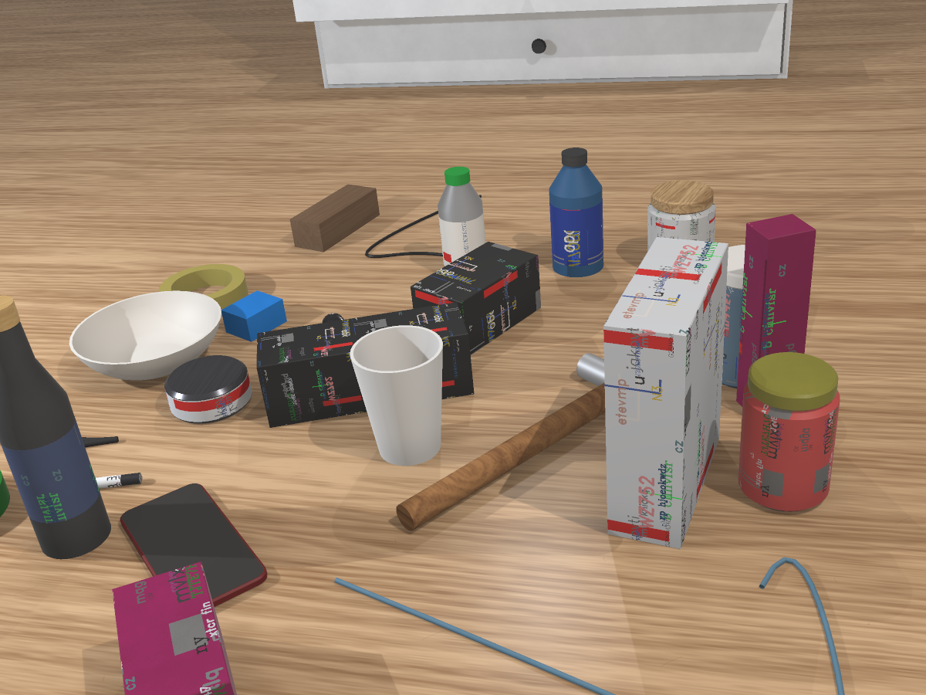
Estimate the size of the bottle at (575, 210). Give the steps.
Real span: about 15.5 cm
Edges: (573, 147), (579, 276)
Span in pixels = sqrt((579 - 573)^2 + (276 - 147)^2) = 129 px
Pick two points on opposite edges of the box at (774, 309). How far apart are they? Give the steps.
Real span: about 5.7 cm
Edges: (742, 308), (808, 312)
Span in pixels = sqrt((808 - 742)^2 + (312 - 308)^2) = 66 px
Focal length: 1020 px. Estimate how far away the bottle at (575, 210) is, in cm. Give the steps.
Depth = focal length * real span / span in pixels = 1020 * 15.5 / 129 = 122.6 cm
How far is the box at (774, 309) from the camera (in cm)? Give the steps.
Depth = focal length * real span / span in pixels = 1020 * 5.7 / 66 = 88.1 cm
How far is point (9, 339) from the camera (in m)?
0.785
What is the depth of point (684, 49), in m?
1.868
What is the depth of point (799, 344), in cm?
92.5
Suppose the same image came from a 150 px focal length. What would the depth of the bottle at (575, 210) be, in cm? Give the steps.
Depth = focal length * real span / span in pixels = 150 * 15.5 / 129 = 18.0 cm
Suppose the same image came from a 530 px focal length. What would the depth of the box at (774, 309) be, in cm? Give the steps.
Depth = focal length * real span / span in pixels = 530 * 5.7 / 66 = 45.8 cm
